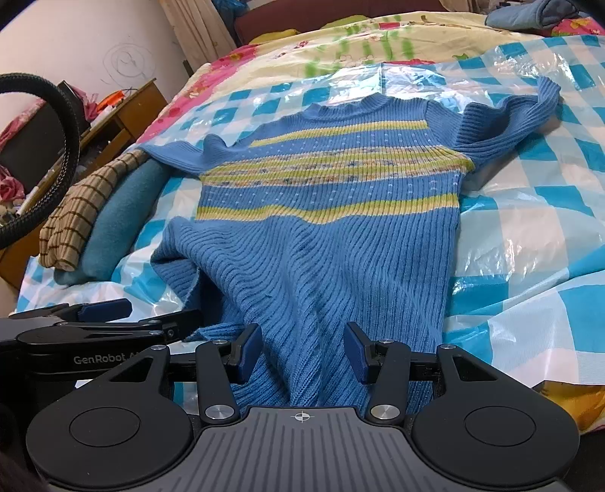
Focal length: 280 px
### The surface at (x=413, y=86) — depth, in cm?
39.0 cm.

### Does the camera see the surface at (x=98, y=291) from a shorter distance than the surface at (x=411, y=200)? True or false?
False.

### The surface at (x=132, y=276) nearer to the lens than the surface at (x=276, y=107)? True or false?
True.

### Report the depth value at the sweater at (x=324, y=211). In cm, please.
29.2 cm.

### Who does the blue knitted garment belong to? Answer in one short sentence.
The photo doesn't show who owns it.

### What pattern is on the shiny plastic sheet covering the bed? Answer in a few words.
Blue and white checks

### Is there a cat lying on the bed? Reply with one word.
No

